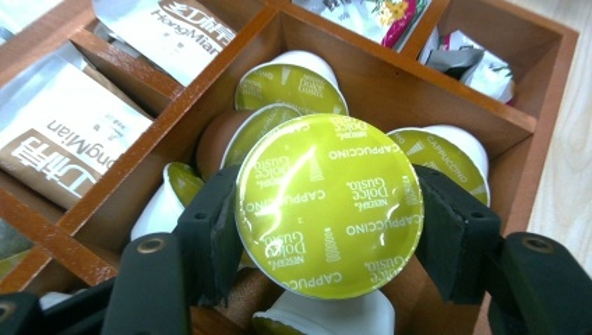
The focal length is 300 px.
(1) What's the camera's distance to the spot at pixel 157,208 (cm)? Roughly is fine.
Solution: 10 centimeters.
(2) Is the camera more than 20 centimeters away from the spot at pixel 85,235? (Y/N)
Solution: N.
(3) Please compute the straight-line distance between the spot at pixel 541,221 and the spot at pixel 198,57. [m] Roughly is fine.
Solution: 0.19 meters.
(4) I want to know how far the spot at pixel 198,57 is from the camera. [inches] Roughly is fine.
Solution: 5 inches.
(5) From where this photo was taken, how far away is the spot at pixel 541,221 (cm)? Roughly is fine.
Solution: 16 centimeters.
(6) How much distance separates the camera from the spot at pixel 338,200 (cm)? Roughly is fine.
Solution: 7 centimeters.
